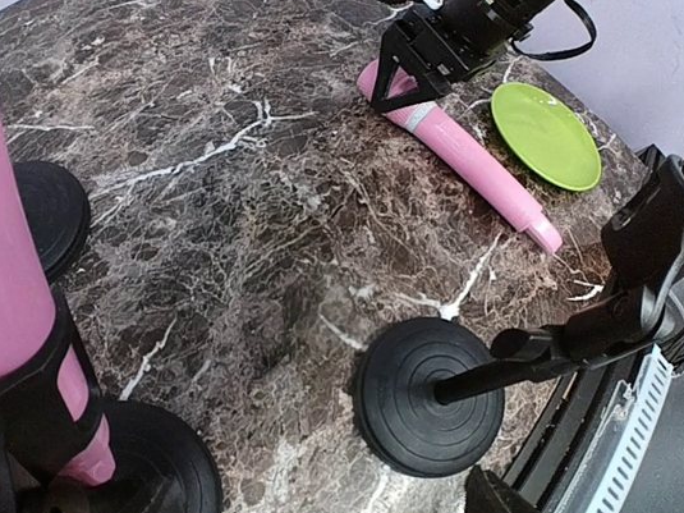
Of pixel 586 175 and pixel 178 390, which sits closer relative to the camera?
pixel 178 390

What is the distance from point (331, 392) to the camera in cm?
27.6

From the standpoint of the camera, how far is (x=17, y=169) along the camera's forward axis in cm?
26.6

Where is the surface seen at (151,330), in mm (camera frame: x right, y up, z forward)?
(-123, -48, 263)

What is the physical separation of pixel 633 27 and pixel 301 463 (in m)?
0.655

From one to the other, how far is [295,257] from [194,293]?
7.6cm

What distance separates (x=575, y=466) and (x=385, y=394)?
0.183 metres

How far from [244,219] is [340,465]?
0.184 meters

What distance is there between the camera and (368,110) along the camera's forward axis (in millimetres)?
398

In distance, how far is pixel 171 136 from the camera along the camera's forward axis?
332mm

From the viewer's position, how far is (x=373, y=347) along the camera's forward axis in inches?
11.21

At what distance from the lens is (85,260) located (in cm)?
27.0

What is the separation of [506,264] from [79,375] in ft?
1.100

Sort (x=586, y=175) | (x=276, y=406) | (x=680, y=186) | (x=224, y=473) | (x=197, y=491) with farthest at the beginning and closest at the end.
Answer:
(x=586, y=175) → (x=276, y=406) → (x=224, y=473) → (x=197, y=491) → (x=680, y=186)

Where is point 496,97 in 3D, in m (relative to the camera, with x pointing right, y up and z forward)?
(0.168, 0.171, 0.435)

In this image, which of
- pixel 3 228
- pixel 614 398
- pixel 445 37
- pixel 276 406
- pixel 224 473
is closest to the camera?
pixel 3 228

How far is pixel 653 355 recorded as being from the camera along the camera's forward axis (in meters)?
0.365

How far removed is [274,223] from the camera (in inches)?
12.59

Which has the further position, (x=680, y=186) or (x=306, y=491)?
(x=306, y=491)

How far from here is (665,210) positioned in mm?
127

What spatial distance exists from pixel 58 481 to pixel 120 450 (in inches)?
4.86

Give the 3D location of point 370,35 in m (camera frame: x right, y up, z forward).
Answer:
(0.035, 0.252, 0.459)

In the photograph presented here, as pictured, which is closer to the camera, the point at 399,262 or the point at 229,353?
the point at 229,353
